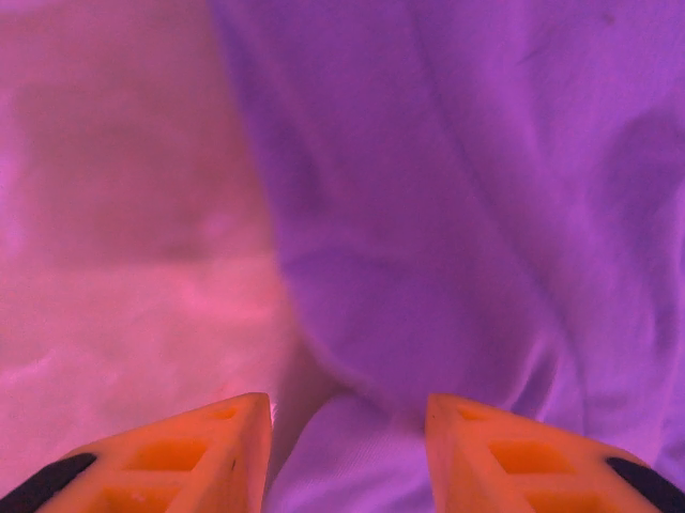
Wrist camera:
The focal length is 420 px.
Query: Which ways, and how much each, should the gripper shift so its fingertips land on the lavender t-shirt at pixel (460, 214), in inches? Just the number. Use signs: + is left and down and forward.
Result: (-1, -1, 2)
